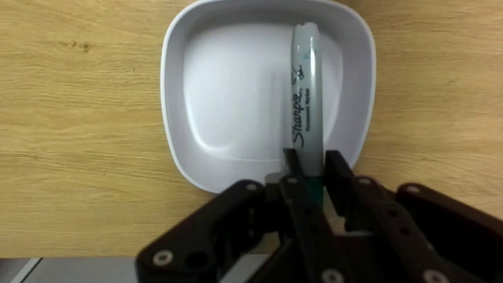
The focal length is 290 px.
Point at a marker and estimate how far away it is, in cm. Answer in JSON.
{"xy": [306, 54], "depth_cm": 16.4}
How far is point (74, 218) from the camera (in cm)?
35.1
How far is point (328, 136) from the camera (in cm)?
32.3
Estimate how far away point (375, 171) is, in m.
0.35
